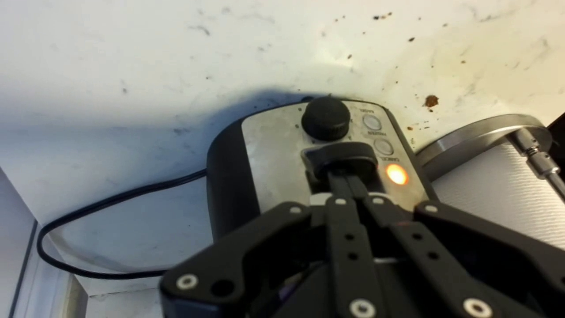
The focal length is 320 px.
Operator: Estimate the true distance between the point at (196,46) and the point at (10,299). Measure in metres. Leave out the unit.
Robot: 0.477
Operator: Estimate the true distance between the point at (118,21) and the point at (254,130). Measure in metres. Leave out the unit.
Robot: 0.091
Operator: Estimate the true distance between the point at (11,231) and the point at (74,192). Measure in metres. Leave out the unit.
Robot: 0.342
Operator: Give me the range from the camera to the point at (11,231). Measure in metres. Leave out the unit.
Robot: 0.489
Operator: Seen from the camera, which is farther off, the point at (10,299) or the point at (196,46)?
Robot: point at (10,299)
